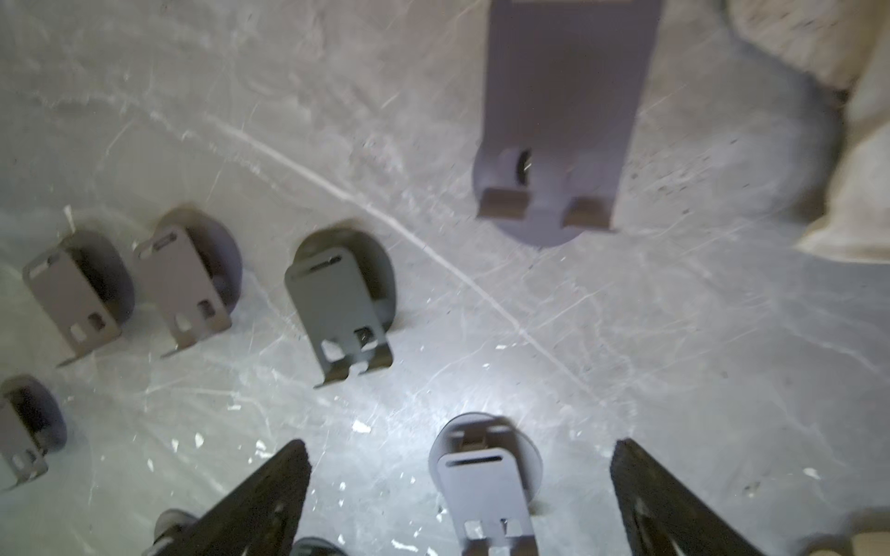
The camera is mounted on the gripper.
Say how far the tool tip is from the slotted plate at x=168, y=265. My estimate: 26.5 cm.
